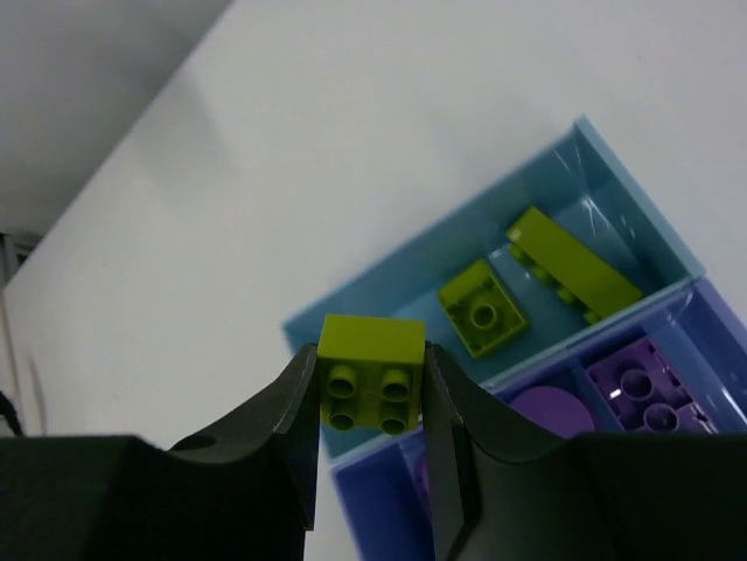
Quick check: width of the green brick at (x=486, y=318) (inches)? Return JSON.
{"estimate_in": 1.3}

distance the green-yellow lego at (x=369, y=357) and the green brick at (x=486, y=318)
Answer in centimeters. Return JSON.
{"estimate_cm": 11.6}

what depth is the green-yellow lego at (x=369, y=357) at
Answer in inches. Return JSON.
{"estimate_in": 5.2}

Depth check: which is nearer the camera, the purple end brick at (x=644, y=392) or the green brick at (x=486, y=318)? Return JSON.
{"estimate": "purple end brick"}

